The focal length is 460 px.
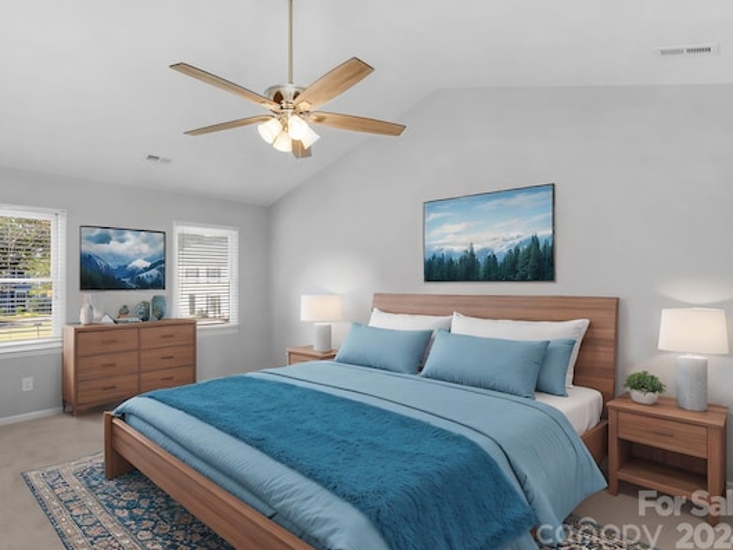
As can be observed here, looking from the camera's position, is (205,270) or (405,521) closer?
(405,521)

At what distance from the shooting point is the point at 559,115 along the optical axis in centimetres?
355

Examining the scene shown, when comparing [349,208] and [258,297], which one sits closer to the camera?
[349,208]

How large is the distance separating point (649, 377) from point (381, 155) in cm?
296

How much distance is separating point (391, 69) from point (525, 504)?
10.3ft

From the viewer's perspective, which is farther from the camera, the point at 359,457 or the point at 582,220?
the point at 582,220

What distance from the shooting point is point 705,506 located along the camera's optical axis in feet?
8.67

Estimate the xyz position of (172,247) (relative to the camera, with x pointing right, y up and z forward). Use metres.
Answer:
(-2.20, 0.31, 5.12)

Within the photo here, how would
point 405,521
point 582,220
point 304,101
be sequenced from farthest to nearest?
point 582,220 → point 304,101 → point 405,521

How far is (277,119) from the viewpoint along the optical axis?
2348 mm

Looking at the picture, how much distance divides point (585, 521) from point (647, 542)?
0.29 metres

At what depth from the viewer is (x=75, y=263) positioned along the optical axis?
4369mm

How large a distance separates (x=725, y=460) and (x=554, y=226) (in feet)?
5.74

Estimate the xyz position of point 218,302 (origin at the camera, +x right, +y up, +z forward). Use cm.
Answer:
(-183, -34, 563)

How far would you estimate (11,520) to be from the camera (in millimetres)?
2437

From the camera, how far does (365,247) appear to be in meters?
4.83

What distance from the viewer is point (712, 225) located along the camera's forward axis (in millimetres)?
2965

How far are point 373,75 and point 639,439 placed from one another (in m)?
3.13

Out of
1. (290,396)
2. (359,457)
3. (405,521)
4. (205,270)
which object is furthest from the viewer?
(205,270)

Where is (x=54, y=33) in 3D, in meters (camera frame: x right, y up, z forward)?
(-1.87, 1.44, 2.68)

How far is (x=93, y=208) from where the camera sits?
449 centimetres

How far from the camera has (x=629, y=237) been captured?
3.25 meters

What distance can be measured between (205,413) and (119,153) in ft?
9.24
